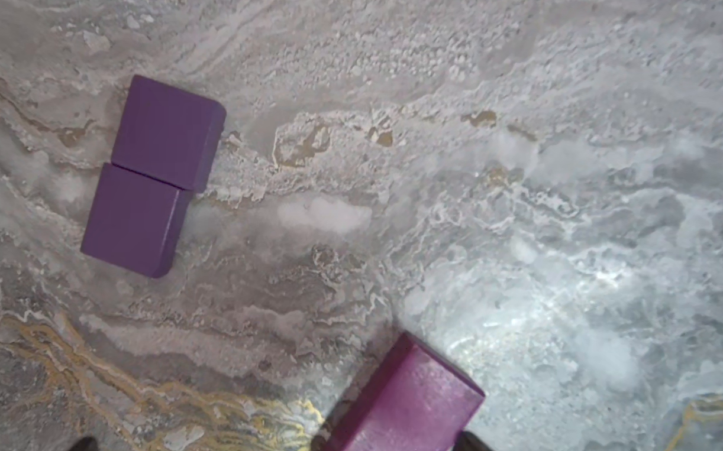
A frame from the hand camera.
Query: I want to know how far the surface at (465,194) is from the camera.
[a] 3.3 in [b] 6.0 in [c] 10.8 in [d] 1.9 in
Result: [b] 6.0 in
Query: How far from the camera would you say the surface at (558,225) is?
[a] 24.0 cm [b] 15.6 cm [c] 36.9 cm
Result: [b] 15.6 cm
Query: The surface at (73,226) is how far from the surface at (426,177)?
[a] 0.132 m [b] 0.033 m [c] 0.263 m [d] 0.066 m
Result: [a] 0.132 m
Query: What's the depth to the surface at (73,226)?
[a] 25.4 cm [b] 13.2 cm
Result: [b] 13.2 cm
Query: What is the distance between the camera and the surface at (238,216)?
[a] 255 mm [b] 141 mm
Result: [b] 141 mm
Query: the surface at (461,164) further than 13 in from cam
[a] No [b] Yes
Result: [a] No
